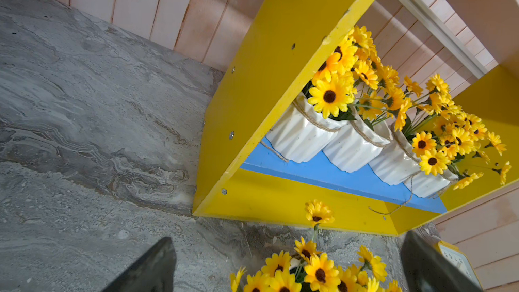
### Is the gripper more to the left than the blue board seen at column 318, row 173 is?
yep

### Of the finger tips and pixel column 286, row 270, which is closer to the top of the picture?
the finger tips

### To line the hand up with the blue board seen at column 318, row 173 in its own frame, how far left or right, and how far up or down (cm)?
right 4.1, down 12.7

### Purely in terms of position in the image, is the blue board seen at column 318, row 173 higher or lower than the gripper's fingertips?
higher

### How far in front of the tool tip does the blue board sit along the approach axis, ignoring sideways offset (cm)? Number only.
18.9

